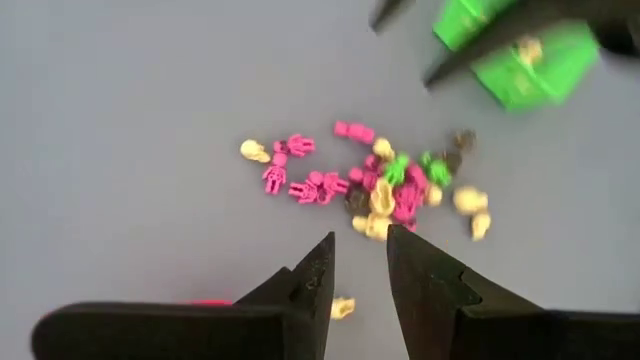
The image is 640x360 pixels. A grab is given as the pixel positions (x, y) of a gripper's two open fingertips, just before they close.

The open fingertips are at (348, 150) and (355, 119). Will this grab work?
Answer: Yes

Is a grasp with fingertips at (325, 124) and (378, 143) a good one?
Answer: No

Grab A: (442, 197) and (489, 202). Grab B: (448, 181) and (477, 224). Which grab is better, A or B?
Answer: A

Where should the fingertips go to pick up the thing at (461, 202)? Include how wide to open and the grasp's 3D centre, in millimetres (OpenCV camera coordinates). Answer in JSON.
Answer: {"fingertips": [[460, 177], [465, 228]], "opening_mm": 49, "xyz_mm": [134, 18, 310]}

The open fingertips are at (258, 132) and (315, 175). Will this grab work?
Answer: No

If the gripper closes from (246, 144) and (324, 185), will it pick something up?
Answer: No

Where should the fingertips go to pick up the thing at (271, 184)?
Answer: [[248, 197], [314, 129]]

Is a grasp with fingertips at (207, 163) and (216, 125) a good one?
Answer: No

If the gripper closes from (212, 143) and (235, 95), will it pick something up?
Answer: No

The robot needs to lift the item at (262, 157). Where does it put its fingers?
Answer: [[243, 179], [265, 129]]

